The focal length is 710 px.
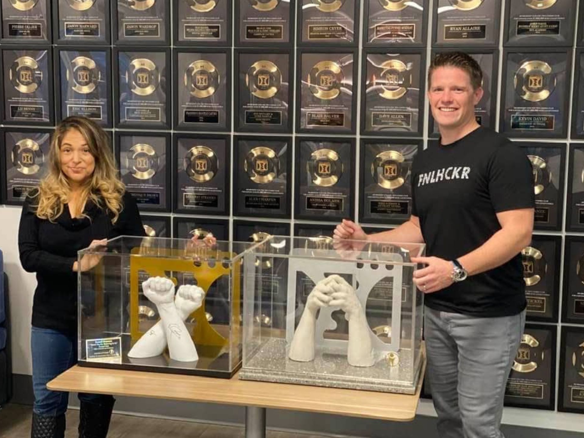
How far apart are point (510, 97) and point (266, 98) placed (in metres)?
0.93

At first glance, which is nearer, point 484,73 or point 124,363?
point 124,363

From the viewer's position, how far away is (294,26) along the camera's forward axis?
9.06ft

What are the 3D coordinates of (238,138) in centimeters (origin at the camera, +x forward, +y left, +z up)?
(286, 22, 33)

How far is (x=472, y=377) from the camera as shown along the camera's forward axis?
2.07m

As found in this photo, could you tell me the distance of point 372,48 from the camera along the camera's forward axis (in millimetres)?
2700

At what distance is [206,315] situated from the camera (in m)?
1.88

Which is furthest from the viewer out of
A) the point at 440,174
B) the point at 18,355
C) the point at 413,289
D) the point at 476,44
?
the point at 18,355

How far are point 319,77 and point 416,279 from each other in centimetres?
124

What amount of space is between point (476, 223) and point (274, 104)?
1.07 meters

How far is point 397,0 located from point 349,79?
1.12ft

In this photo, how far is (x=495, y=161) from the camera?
201cm

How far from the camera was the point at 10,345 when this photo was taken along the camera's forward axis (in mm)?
3243

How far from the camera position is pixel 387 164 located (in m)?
2.76

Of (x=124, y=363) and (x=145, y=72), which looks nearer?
(x=124, y=363)

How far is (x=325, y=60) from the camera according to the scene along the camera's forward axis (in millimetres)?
2751

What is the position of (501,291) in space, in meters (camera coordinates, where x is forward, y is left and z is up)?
(2.08, -0.61, -0.21)

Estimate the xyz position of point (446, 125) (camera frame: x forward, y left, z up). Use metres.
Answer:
(2.12, -0.46, 0.28)

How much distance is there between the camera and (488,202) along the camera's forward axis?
2.04 m

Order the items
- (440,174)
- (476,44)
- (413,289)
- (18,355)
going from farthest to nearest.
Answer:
(18,355), (476,44), (440,174), (413,289)

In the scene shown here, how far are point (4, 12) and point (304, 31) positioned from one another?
1.31 metres

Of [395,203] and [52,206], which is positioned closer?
[52,206]

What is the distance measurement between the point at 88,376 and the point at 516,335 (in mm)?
1227
